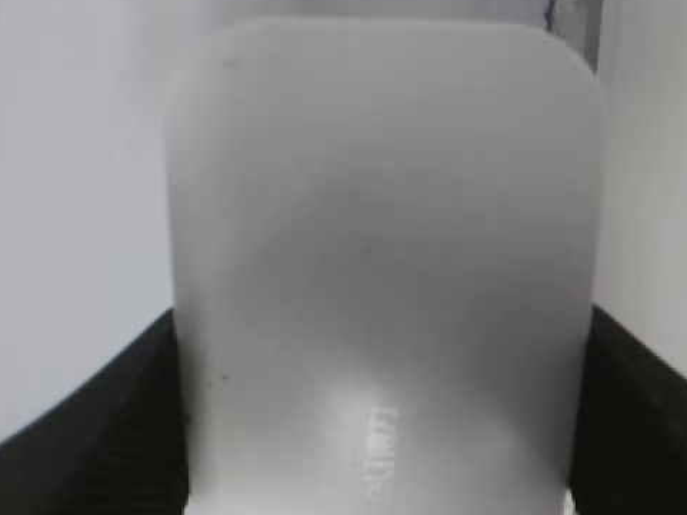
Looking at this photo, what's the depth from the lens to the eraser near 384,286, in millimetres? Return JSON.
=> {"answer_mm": 104}
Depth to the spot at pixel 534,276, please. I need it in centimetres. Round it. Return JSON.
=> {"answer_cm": 11}
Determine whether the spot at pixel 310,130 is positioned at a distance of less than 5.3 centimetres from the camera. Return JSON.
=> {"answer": false}
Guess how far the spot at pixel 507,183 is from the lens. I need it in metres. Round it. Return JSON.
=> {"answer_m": 0.10}
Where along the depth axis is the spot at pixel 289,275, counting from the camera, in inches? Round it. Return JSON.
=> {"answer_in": 4}
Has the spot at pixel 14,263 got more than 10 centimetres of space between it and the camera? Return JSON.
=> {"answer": true}
